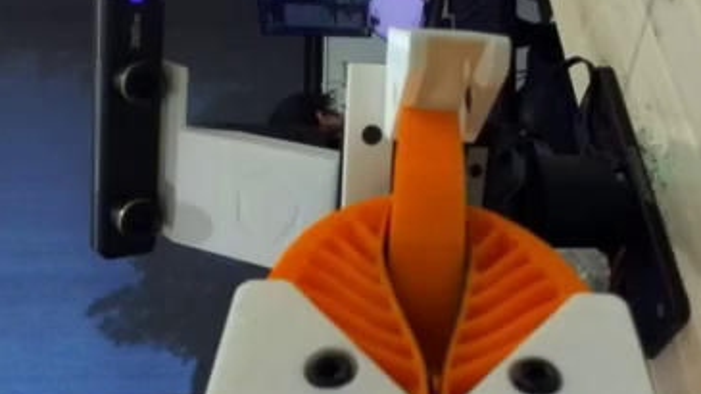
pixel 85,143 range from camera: 210 centimeters
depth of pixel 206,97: 215 centimeters
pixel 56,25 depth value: 214 centimeters
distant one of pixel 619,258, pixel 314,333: Pixel 619,258
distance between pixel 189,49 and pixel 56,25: 38 centimeters
